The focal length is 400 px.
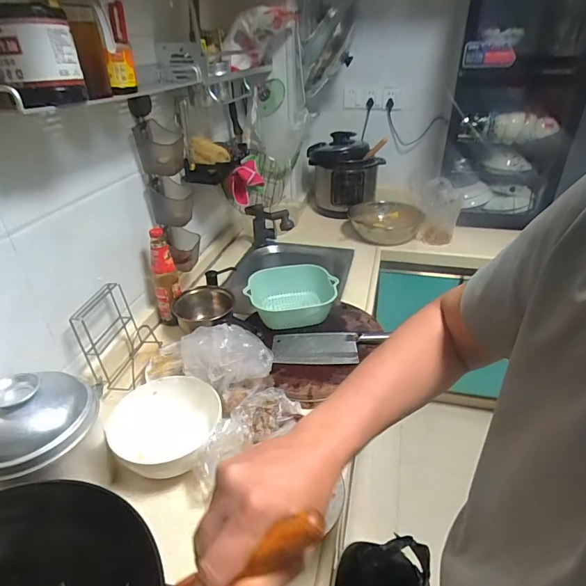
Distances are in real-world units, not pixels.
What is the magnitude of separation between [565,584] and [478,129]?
5.592 ft

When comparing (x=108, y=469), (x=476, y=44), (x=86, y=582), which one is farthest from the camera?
(x=476, y=44)

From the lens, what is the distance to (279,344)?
3.232ft

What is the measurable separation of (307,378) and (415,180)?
1.057m

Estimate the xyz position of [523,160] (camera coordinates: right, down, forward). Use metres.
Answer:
(0.937, -0.540, 1.638)

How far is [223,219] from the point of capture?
168.6 cm

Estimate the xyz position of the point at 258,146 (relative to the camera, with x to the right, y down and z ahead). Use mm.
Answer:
(-123, -522, 1432)

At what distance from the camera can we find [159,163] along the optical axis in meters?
0.998

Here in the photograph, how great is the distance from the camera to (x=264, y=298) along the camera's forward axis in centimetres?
115.3

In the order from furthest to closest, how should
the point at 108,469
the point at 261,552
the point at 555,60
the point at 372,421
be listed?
the point at 555,60, the point at 108,469, the point at 372,421, the point at 261,552

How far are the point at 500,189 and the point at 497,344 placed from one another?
1557 millimetres

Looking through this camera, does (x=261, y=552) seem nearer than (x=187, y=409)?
Yes

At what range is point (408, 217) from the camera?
5.242ft

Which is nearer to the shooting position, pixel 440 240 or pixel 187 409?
pixel 187 409

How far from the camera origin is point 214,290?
1.153 metres

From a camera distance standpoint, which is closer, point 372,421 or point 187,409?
point 372,421

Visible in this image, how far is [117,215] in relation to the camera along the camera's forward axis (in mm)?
999

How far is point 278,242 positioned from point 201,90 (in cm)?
66.6

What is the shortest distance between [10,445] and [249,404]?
1.282 ft

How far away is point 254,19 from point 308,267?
77.2cm

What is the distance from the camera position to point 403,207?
1.631 metres

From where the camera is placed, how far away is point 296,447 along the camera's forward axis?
31.8cm

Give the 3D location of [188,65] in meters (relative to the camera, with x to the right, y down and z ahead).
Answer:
(-0.276, -0.604, 1.068)
